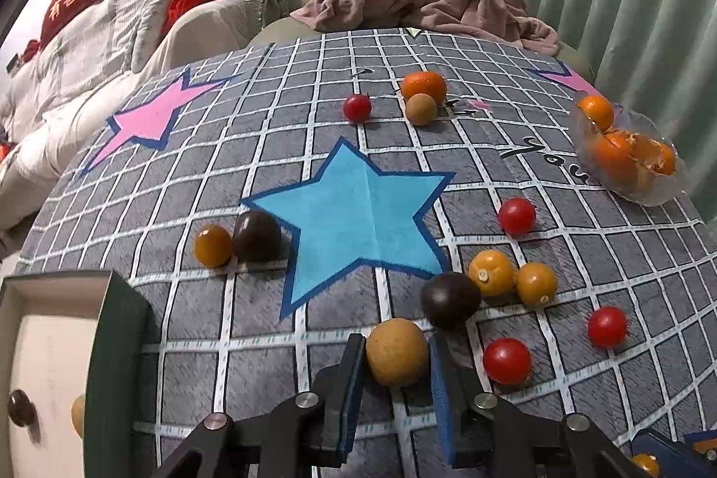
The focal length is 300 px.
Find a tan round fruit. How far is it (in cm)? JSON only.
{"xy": [397, 351], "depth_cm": 10.6}
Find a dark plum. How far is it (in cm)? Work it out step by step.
Pixel: (449, 300)
Opposite edges: (428, 318), (470, 278)
Span in pixels = √((470 − 428)² + (318 − 278)²) = 58 px
Real span ≈ 2.5 cm
Distance = focal length × real span ÷ span in pixels = 300 × 2.5 ÷ 58 = 12.9 cm
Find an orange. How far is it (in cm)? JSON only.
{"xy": [423, 85], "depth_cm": 21.6}
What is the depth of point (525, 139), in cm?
22.8
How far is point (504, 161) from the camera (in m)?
0.208
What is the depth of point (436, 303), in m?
0.126
